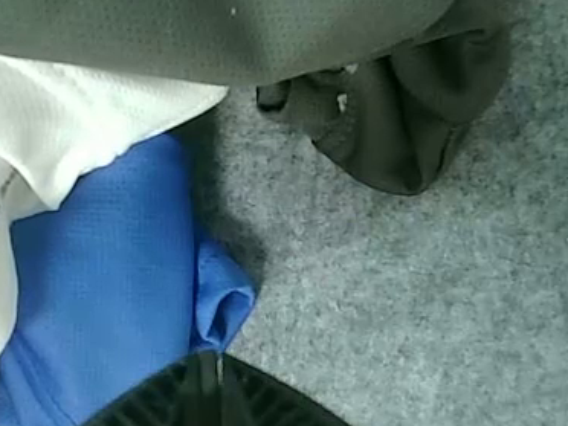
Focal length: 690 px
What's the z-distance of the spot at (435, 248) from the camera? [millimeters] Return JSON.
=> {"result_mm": 196}
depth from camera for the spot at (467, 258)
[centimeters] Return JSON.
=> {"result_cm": 19.6}
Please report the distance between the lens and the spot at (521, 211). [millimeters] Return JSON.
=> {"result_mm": 195}
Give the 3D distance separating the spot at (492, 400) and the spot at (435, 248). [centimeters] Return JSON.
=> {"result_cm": 4.8}
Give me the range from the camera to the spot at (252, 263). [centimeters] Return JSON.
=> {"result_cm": 20.0}
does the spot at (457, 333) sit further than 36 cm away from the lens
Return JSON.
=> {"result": false}
